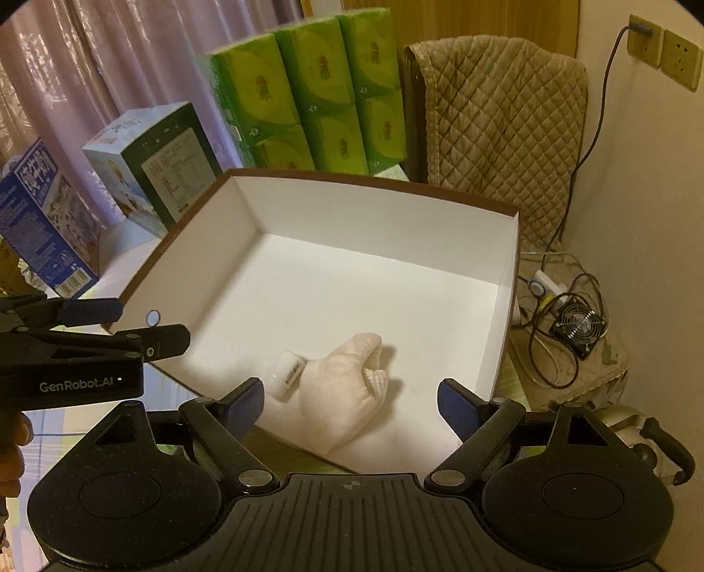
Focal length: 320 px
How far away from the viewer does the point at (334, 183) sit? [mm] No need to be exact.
327 mm
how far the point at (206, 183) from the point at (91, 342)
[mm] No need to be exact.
406 mm
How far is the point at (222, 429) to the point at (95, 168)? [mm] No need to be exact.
646 mm
